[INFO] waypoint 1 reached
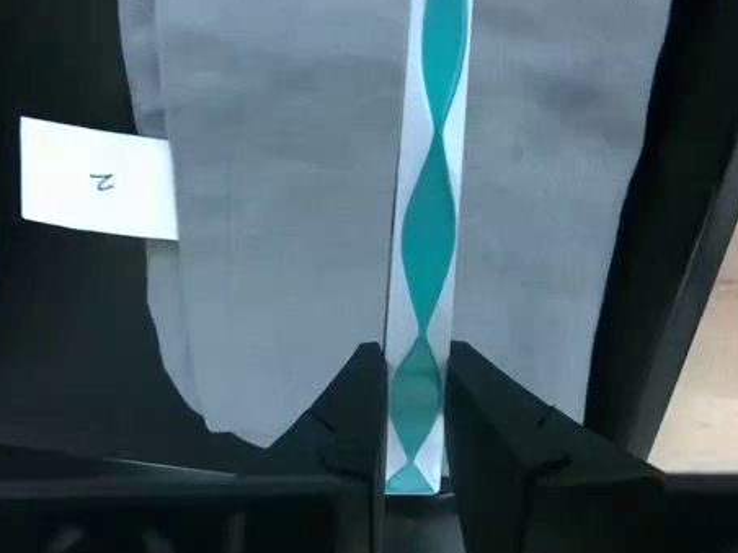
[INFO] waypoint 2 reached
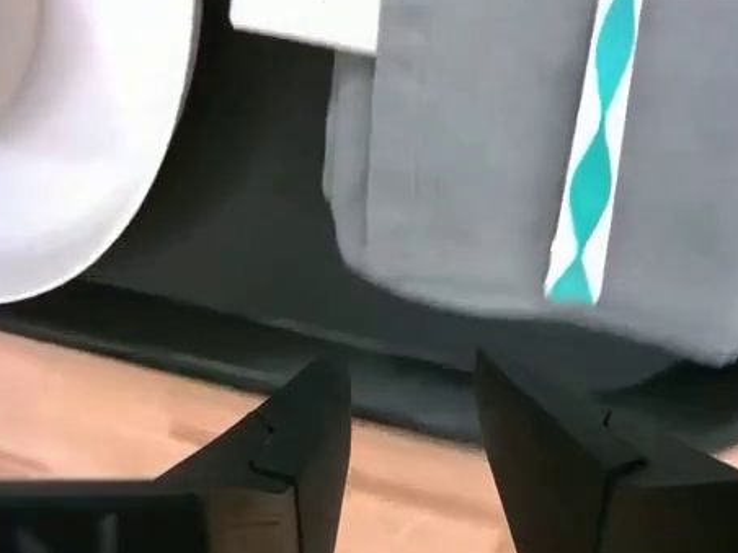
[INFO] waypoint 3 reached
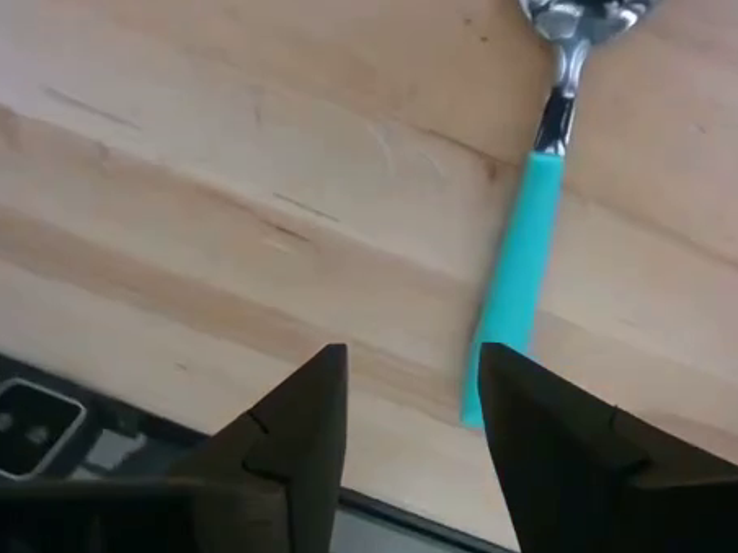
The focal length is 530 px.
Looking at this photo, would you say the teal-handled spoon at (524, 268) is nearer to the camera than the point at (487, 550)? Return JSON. {"value": true}
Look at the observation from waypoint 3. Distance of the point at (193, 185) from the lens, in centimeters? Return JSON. {"value_cm": 19.2}
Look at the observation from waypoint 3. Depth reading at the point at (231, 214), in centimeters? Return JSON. {"value_cm": 19.5}
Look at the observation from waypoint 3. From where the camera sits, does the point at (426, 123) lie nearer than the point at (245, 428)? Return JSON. {"value": false}
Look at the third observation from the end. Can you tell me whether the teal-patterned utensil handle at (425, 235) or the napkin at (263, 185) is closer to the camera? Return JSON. {"value": "teal-patterned utensil handle"}
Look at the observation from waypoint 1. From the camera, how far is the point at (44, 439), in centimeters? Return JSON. {"value_cm": 19.9}
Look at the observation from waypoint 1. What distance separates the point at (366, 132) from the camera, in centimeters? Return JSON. {"value_cm": 14.4}
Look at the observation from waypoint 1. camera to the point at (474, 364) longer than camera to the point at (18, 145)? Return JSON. {"value": false}
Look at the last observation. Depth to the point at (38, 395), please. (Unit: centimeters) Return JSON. {"value_cm": 27.0}
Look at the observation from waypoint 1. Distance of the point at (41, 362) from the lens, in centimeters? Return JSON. {"value_cm": 18.3}
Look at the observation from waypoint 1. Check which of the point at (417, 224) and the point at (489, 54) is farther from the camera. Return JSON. {"value": "point at (489, 54)"}
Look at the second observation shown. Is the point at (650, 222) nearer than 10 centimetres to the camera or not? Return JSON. {"value": false}
